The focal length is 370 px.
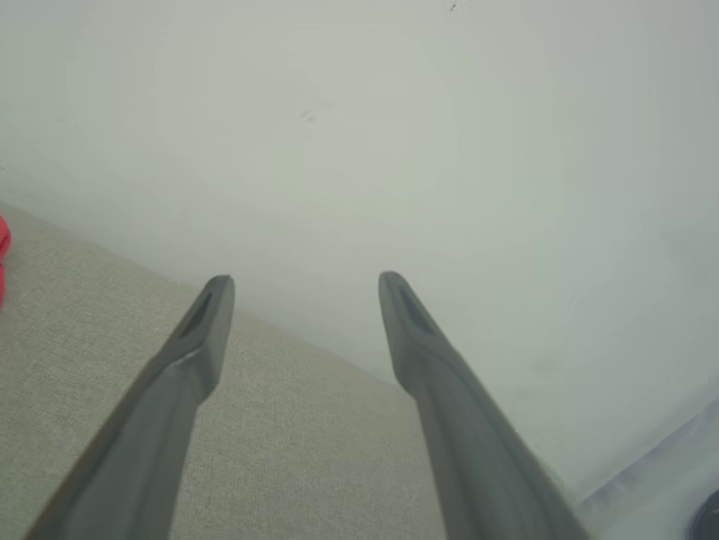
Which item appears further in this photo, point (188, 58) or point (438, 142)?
point (438, 142)

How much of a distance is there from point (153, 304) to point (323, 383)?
0.705 feet

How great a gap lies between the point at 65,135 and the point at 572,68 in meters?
0.80

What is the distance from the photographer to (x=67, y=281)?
12.46 inches

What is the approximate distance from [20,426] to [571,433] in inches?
45.05

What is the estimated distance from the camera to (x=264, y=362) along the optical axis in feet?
1.32

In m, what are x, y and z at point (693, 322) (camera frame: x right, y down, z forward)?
(0.775, 0.121, 0.897)

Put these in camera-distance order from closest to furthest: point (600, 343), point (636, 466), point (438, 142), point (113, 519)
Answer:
point (113, 519)
point (438, 142)
point (600, 343)
point (636, 466)

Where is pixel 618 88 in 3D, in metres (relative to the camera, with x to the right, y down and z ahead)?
(0.434, -0.306, 0.631)

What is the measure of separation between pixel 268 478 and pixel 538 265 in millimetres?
649

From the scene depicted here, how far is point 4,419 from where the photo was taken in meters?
0.20

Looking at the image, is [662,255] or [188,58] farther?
[662,255]

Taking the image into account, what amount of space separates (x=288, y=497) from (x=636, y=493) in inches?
48.10

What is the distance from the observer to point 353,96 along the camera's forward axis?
551 millimetres

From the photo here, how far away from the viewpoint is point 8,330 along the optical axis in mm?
240

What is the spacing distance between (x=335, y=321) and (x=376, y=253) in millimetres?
158

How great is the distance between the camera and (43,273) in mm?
307

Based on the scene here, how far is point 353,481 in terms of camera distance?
1.118ft

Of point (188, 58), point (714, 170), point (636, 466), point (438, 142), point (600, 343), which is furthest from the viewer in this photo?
point (636, 466)

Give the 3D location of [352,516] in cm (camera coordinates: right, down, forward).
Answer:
(-0.6, 20.6, 30.8)

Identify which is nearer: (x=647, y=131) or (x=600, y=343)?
(x=647, y=131)

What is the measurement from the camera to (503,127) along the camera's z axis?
0.62 meters

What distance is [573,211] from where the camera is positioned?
28.01 inches
